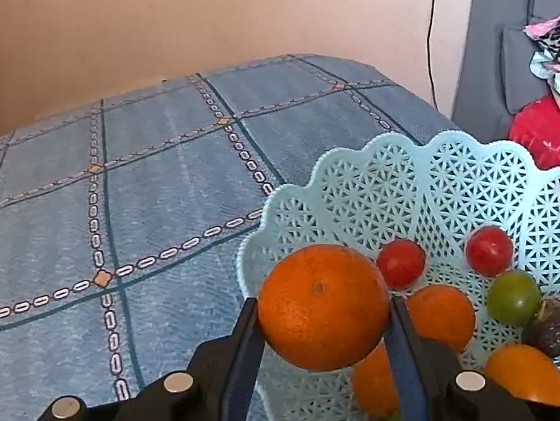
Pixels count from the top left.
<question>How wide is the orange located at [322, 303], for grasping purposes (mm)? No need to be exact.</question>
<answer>About 38 mm.</answer>
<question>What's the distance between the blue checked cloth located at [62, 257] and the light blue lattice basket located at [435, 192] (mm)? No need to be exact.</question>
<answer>About 253 mm.</answer>
